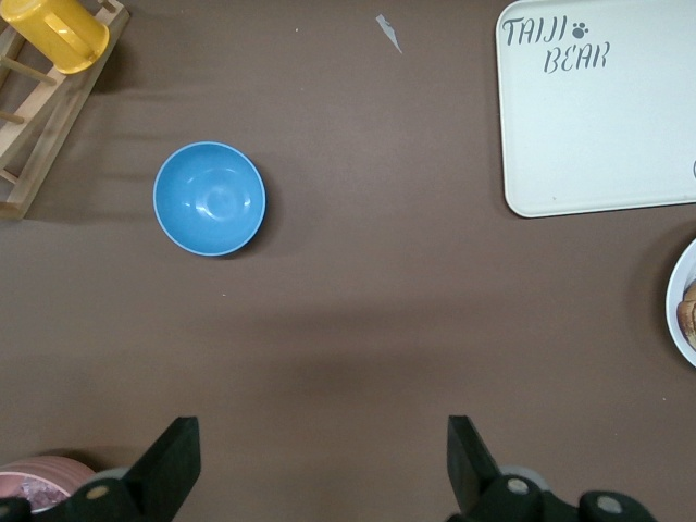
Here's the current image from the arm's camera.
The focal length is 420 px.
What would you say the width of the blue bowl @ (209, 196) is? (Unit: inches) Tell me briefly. The real width of the blue bowl @ (209, 196) is roughly 5.1 in.
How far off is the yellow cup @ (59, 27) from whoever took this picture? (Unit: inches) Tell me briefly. The distance between the lens and the yellow cup @ (59, 27) is 17.0 in.
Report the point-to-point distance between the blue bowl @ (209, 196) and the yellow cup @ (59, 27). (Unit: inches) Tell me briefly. distance from the blue bowl @ (209, 196) to the yellow cup @ (59, 27) is roughly 8.8 in
